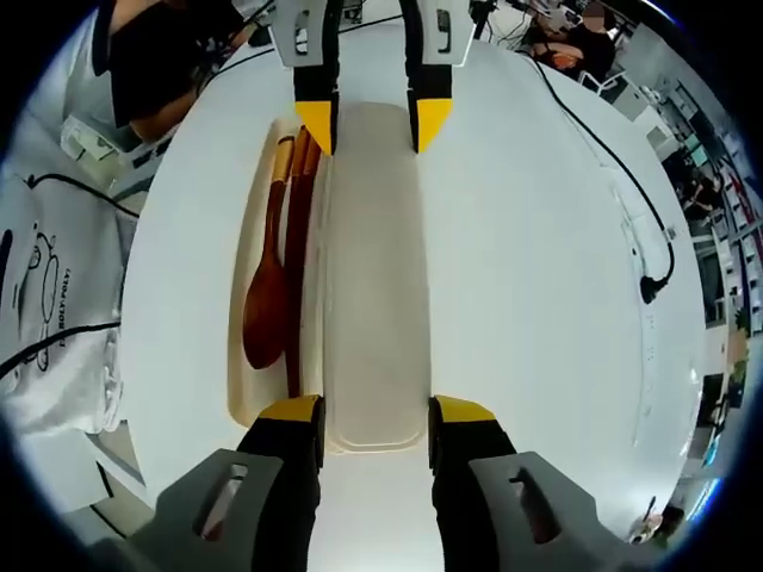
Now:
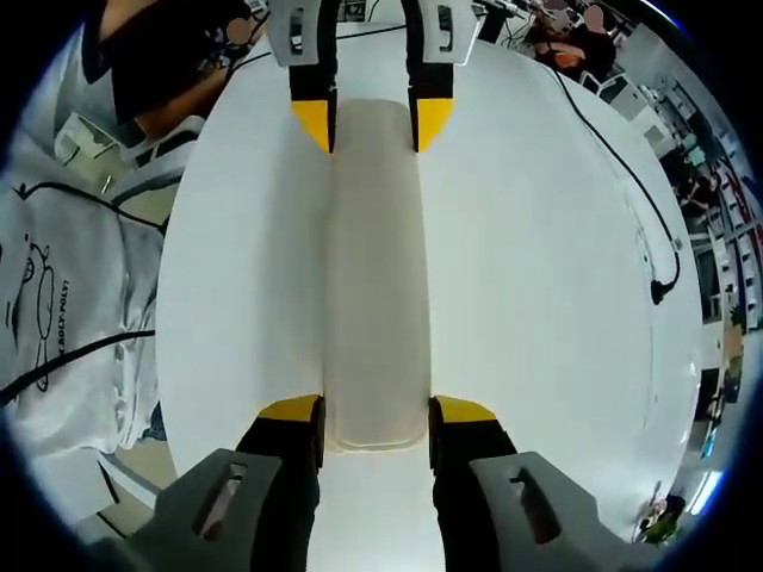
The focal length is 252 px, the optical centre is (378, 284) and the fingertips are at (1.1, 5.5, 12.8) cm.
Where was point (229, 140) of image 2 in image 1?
[207, 140]
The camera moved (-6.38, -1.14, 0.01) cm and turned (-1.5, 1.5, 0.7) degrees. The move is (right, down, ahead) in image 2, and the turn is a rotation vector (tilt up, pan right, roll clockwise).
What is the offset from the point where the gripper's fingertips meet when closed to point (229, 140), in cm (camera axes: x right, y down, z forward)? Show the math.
Same point in image 1: (207, 140)
Lens distortion: too large to triangulate
Estimated depth ≈ 18.6 cm
Right of the camera ≈ -14.8 cm
Down from the camera ≈ -14.4 cm
Offset = (right, down, depth) - fingertips = (-14.8, -14.4, 18.6) - (1.1, 5.5, 12.8) = (-15.9, -19.9, 5.8) cm
Between the fingers? no
